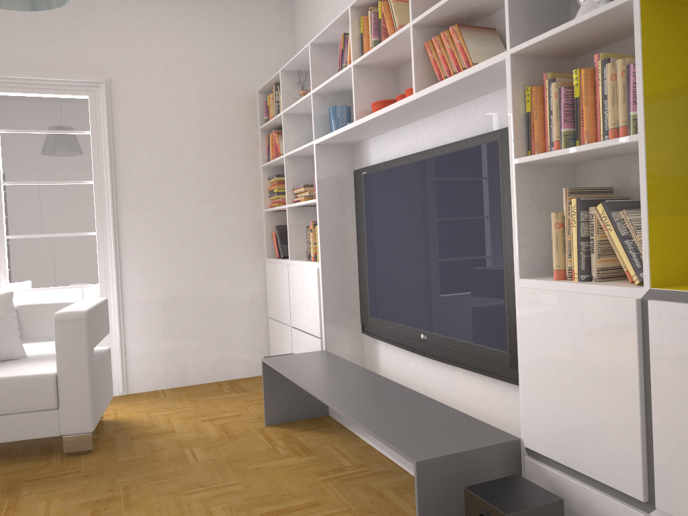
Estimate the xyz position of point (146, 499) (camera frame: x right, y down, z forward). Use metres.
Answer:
(-0.93, 1.20, 2.81)

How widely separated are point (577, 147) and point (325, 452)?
7.27 ft

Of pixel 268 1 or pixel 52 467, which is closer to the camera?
pixel 52 467

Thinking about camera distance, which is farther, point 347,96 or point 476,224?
point 347,96

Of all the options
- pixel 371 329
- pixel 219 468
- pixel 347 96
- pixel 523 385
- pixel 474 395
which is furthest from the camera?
pixel 347 96

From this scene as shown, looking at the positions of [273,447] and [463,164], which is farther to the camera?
[273,447]

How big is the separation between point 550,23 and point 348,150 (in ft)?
6.59

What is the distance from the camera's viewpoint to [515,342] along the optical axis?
2472 millimetres

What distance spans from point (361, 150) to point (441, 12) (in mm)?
1453

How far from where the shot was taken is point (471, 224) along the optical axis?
8.90 ft

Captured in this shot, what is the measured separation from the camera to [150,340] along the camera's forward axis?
15.9ft

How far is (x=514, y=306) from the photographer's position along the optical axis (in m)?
2.46

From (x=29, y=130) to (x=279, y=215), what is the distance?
2.05 m

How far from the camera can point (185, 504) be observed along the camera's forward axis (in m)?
2.74

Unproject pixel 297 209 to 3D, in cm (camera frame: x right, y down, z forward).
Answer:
(-36, -28, 462)

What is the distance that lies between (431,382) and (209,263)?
8.04 ft

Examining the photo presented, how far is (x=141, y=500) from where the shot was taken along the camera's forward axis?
280cm

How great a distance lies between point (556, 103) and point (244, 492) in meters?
2.20

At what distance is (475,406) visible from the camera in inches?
114

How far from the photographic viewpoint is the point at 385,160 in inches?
143

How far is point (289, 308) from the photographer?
4.62 metres

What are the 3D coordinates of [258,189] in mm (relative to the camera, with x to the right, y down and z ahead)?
(-746, -491, 5186)

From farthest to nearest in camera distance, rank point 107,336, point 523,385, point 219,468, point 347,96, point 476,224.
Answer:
point 107,336, point 347,96, point 219,468, point 476,224, point 523,385
